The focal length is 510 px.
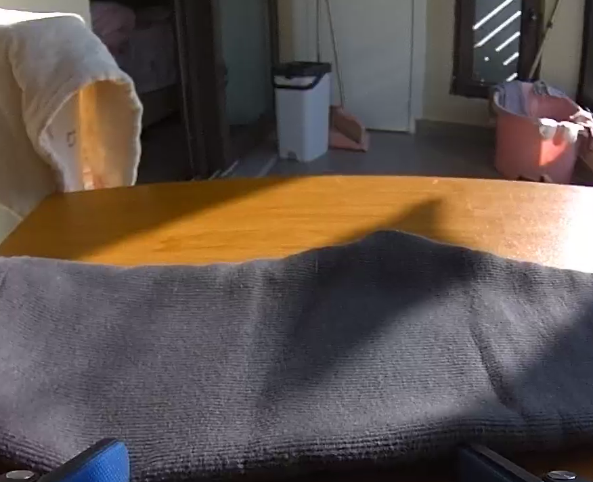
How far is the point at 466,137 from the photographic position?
90.75 inches

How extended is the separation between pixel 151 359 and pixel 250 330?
4.2cm

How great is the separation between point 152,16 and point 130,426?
6.925ft

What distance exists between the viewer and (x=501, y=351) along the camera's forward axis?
195 millimetres

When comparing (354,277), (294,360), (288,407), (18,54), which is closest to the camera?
(288,407)

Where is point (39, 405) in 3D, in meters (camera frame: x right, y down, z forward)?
(-0.090, 0.054, 0.155)

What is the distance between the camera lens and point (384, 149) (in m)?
2.162

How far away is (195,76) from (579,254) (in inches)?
57.87

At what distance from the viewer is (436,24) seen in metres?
2.173

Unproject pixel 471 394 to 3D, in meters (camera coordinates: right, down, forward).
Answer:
(0.065, 0.055, 0.174)

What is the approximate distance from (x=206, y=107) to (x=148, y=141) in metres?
0.584

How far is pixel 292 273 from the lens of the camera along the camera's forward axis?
0.781 ft

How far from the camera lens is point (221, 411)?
0.169 meters

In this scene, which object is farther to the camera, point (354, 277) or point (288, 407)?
point (354, 277)

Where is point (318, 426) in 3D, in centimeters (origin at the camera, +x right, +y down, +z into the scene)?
(0.7, 6.1, 16.1)

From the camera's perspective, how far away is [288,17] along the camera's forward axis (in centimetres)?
219.6

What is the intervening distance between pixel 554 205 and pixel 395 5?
2075 millimetres

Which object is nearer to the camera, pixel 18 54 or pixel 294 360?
pixel 294 360

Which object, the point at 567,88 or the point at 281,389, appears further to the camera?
the point at 567,88

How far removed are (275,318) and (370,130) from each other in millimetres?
2271

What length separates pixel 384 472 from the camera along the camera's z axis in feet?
0.497

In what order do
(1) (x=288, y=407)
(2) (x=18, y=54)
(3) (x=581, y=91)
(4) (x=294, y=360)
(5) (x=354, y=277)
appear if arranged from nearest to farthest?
(1) (x=288, y=407)
(4) (x=294, y=360)
(5) (x=354, y=277)
(2) (x=18, y=54)
(3) (x=581, y=91)

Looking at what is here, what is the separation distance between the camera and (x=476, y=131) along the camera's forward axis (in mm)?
2309
